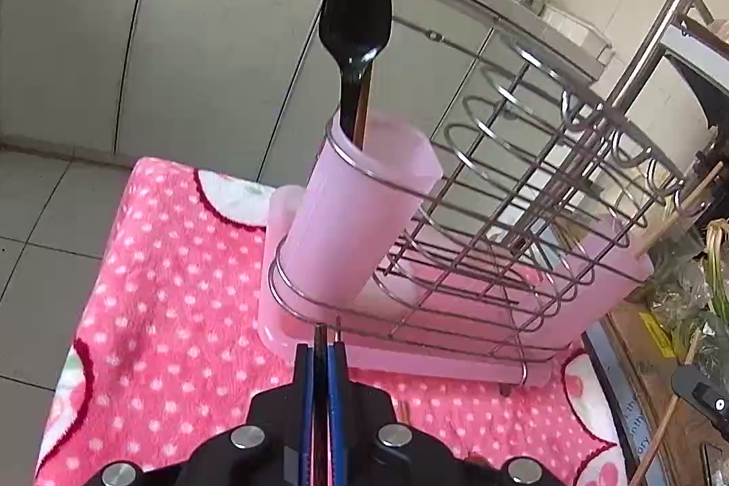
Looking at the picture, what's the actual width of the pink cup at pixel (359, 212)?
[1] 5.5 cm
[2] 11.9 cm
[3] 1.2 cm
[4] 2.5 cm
1
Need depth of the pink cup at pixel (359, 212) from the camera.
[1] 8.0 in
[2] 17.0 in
1
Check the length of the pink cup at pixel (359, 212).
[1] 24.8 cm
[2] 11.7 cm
2
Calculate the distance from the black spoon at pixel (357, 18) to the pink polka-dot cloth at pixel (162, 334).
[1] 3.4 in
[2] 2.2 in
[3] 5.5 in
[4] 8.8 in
4
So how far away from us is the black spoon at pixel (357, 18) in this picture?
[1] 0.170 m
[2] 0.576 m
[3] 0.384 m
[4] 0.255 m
1
